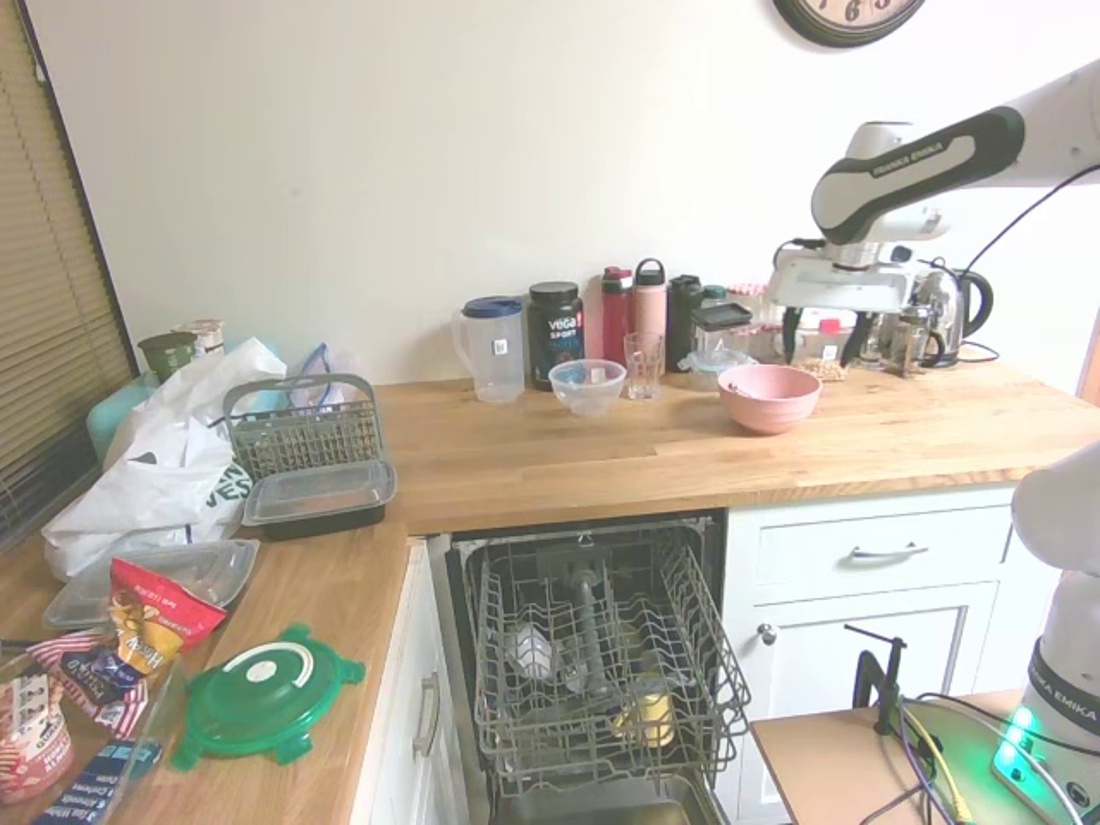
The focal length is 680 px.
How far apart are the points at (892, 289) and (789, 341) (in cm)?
15.5
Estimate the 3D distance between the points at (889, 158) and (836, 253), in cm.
20.8
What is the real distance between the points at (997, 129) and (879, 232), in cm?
17.9
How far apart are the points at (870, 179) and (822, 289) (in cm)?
23.6
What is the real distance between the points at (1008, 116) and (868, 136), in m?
0.243
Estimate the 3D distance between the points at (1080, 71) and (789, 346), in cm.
48.5
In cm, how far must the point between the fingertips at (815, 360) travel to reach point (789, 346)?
5.8
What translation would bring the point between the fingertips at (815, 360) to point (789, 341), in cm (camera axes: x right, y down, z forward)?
-5.0, -2.6, -2.9
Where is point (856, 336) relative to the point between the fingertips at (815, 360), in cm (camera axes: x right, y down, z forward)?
4.8, -3.3, -3.5
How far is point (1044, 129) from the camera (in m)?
0.609
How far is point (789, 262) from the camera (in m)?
0.950
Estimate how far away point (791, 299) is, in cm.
97.9
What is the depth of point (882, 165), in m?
0.737
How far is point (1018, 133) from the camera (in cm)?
61.8
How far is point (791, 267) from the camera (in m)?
0.953
